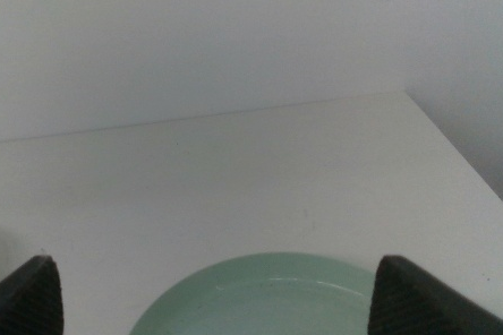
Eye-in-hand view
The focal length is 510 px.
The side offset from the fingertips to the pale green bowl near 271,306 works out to 1.9 inches to the right.
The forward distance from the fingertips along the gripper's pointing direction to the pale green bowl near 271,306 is 7.3 inches.
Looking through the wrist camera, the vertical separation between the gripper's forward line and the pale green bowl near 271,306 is 5.4 inches down.
